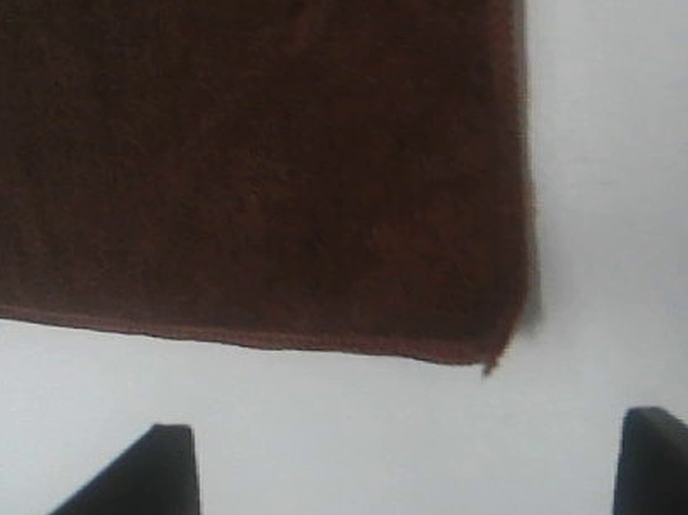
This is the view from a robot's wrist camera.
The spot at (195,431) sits 0.18 m from the camera.
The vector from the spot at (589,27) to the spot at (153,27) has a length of 0.09 m.
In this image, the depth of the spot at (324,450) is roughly 0.17 m.
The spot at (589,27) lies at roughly 0.14 m from the camera.
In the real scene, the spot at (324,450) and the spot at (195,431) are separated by 0.03 m, point to point.
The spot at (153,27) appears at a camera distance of 0.18 m.
